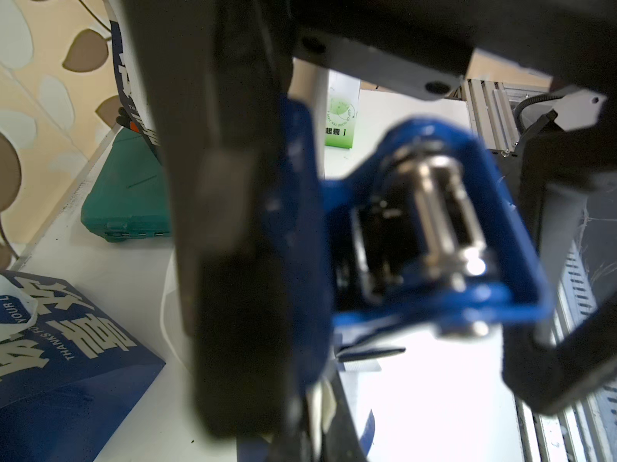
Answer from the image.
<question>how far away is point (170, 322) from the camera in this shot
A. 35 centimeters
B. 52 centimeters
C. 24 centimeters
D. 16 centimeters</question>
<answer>A</answer>
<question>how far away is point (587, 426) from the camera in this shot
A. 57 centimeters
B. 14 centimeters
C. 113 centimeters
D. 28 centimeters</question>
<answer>D</answer>
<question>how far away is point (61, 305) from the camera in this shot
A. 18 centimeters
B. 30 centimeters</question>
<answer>B</answer>
